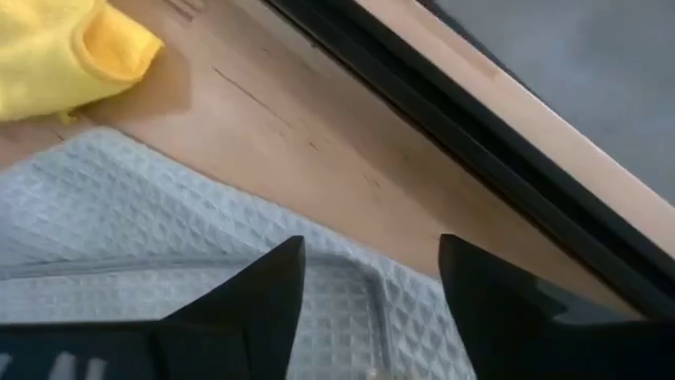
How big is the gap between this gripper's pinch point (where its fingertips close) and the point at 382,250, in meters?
0.044

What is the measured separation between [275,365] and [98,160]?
140mm

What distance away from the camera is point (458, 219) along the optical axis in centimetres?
15.1

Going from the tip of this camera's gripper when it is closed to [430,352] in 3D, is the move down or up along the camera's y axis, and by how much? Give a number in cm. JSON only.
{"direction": "down", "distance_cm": 5.2}

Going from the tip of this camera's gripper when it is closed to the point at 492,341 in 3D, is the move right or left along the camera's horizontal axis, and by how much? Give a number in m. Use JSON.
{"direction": "right", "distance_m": 0.023}

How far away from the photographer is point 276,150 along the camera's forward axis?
0.155 m

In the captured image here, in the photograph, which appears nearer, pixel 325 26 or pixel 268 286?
pixel 268 286

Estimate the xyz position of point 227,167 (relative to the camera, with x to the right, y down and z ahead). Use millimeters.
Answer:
(-53, -11, 156)

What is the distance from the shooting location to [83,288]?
162 mm

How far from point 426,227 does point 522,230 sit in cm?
4.2

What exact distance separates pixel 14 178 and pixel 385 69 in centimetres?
18.1

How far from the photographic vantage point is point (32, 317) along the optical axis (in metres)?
0.162

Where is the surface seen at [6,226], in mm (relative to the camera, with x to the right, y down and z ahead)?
(-160, 16, 162)

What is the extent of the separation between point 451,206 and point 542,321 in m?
0.093

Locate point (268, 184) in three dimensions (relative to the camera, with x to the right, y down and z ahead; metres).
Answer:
(-0.034, -0.004, 0.155)

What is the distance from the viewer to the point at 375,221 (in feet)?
0.500

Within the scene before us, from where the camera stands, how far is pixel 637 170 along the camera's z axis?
14.7 cm

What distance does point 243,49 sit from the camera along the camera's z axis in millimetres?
157

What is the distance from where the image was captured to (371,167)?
15.3 cm

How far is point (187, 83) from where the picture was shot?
0.518ft

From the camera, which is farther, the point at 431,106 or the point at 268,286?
the point at 431,106

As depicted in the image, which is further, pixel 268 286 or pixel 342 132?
pixel 342 132

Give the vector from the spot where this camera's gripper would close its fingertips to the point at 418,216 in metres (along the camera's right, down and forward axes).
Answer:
(0.023, -0.008, 0.042)

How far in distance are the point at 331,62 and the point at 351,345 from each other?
126 millimetres

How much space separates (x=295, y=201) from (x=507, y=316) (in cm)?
10.3
